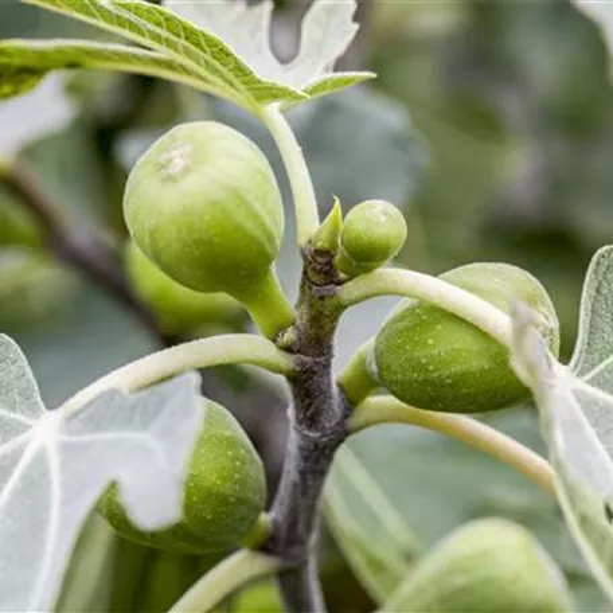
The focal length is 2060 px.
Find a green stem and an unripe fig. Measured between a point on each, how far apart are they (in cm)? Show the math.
Green stem: pixel (188, 362), depth ≈ 45.6 cm
Unripe fig: pixel (210, 215), depth ≈ 44.3 cm
Offset in the image plane ≈ 3.2 cm
Depth offset = 45.6 − 44.3 = 1.3 cm
Straight-line distance = √(offset in the image plane² + depth offset²) = √(3.2² + 1.3²) = 3.5 cm
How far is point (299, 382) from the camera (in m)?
0.474
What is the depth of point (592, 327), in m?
0.478
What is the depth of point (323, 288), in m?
0.458
